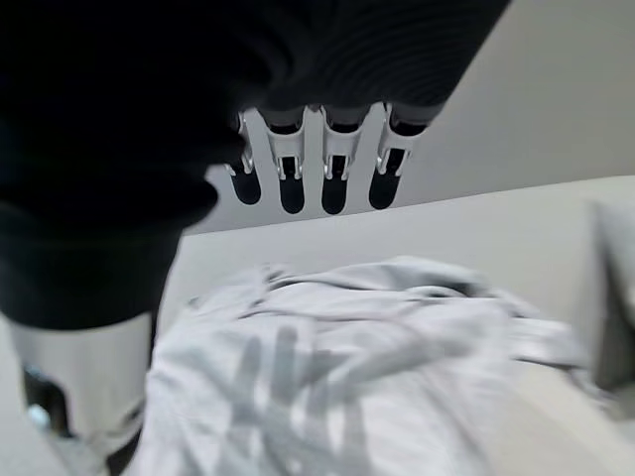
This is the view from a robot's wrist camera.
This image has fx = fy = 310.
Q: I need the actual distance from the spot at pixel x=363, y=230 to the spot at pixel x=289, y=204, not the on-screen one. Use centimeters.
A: 35.4 cm
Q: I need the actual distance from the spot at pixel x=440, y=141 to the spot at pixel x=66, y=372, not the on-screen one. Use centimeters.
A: 59.5 cm
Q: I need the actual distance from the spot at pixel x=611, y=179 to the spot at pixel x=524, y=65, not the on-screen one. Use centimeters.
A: 27.2 cm
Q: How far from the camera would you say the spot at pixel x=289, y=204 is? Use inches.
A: 7.8 in
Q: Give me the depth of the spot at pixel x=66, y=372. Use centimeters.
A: 6.6 cm
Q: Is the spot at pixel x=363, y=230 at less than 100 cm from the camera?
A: Yes
